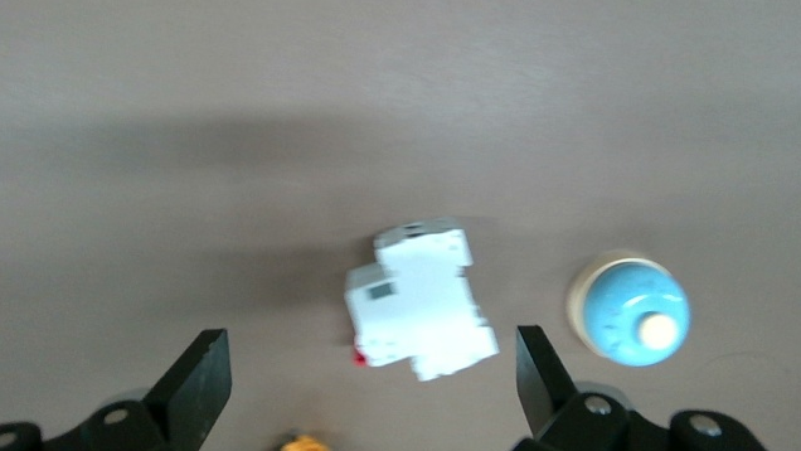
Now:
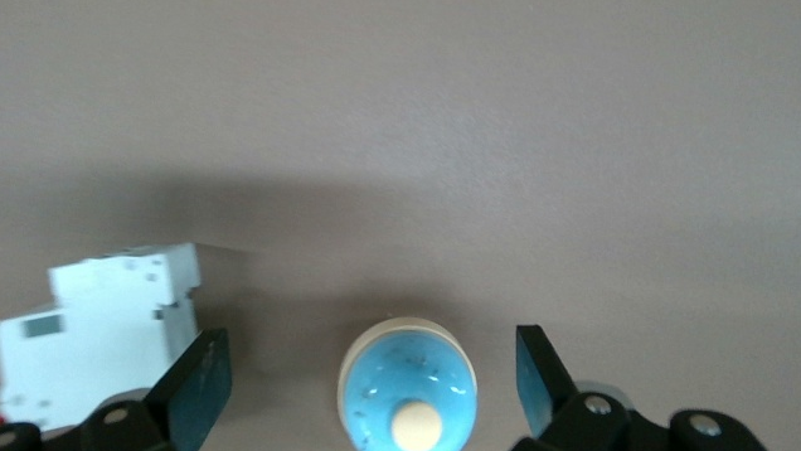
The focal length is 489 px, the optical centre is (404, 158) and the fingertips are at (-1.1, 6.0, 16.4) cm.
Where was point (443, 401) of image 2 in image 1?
[672, 311]
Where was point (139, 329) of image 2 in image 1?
[449, 285]
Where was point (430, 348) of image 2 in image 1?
[652, 274]
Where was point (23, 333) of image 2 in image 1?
[368, 297]
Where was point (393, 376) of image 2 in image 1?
[632, 297]
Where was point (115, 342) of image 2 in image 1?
[434, 296]
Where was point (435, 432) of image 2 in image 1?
[671, 333]
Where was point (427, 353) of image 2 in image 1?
[653, 278]
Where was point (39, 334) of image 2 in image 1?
[379, 297]
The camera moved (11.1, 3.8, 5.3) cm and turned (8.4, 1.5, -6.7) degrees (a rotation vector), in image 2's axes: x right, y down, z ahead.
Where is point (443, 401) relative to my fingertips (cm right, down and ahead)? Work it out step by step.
Match in image 1: (672, 311)
Lens distortion: small
With the camera's turn undone = (672, 311) rotated by (-8.4, -1.5, 6.7) degrees = (647, 423)
Parallax in x = 647 - 443 = 204 px
Pixels from centre = 647 - 404 = 243 px
Depth = (focal length * move right - pixels from centre * move ahead) / parallax = (489 * 11.1 - 243 * 5.3) / 204 = (5427.9 - 1287.9) / 204 = 4140 / 204 = 20.3 cm
Right of the camera = (x - centre x) * depth / focal length = (443 - 404) * 20.3 / 489 = 1.6 cm
Down from the camera = (y - centre y) * depth / focal length = (401 - 158) * 20.3 / 489 = 10.1 cm
Offset = (right, down, depth) - fingertips = (1.6, 10.1, 20.3) - (-1.1, 6.0, 16.4) = (2.7, 4.1, 3.9) cm
Between the fingers? no
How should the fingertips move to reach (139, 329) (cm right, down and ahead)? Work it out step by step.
Match in image 1: (449, 285)
Lens distortion: small
With the camera's turn undone = (449, 285) rotated by (-8.4, -1.5, 6.7) degrees = (418, 369)
Parallax in x = 418 - 139 = 279 px
Pixels from centre = 418 - 404 = 14 px
Depth = (focal length * move right - pixels from centre * move ahead) / parallax = (489 * 11.1 - 14 * 5.3) / 279 = (5427.9 - 74.2) / 279 = 5353.7 / 279 = 19.2 cm
Right of the camera = (x - centre x) * depth / focal length = (139 - 404) * 19.2 / 489 = -10.4 cm
Down from the camera = (y - centre y) * depth / focal length = (329 - 158) * 19.2 / 489 = 6.7 cm
Offset = (right, down, depth) - fingertips = (-10.4, 6.7, 19.2) - (-1.1, 6.0, 16.4) = (-9.3, 0.7, 2.8) cm
Between the fingers? no
